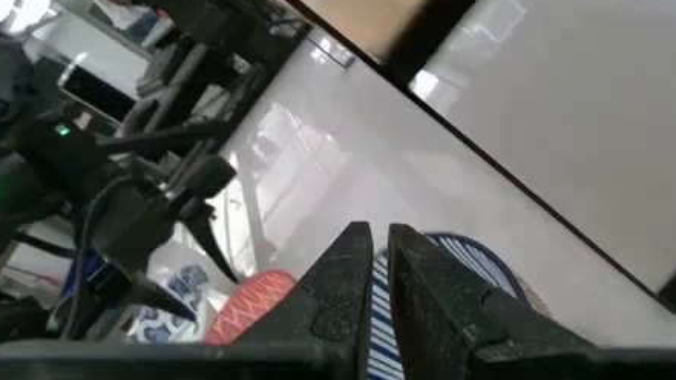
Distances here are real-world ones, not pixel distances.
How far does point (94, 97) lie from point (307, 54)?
1320 mm

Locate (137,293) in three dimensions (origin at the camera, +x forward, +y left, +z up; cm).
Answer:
(41.9, 16.8, -8.6)

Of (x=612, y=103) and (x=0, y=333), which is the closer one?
(x=612, y=103)

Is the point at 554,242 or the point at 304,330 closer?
the point at 304,330

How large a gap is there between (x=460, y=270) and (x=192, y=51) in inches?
43.76

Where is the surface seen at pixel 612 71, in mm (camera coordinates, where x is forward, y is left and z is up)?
(251, -140, 61)

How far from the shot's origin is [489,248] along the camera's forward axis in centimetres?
25.7

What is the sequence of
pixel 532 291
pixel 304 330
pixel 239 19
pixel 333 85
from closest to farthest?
pixel 304 330
pixel 532 291
pixel 333 85
pixel 239 19

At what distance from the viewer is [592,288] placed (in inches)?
8.17

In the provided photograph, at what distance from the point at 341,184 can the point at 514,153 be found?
0.162 m

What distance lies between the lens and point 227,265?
46.0 centimetres

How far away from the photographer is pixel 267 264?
43.6cm

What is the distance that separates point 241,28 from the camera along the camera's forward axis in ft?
2.248

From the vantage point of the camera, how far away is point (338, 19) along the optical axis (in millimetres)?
105

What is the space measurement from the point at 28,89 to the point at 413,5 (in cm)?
34.6

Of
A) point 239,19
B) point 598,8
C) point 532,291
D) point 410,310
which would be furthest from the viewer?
point 239,19

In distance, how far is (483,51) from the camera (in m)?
0.342

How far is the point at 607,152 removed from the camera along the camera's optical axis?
232 millimetres

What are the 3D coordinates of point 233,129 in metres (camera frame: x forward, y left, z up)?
(0.724, 0.153, 0.090)

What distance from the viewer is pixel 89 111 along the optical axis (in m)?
1.691

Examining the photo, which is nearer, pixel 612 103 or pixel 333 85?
pixel 612 103

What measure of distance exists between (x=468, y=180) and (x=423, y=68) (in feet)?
0.620

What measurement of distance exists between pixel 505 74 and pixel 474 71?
0.031 metres
